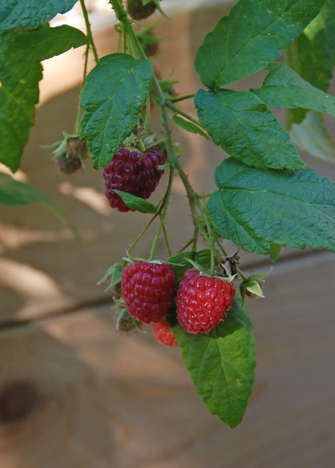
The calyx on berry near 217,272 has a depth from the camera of 20 cm.
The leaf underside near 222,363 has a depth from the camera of 21 cm.
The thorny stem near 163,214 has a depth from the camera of 20 cm.
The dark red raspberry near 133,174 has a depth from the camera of 20 cm.
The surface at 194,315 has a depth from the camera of 19 cm.
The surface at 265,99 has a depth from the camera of 19 cm.
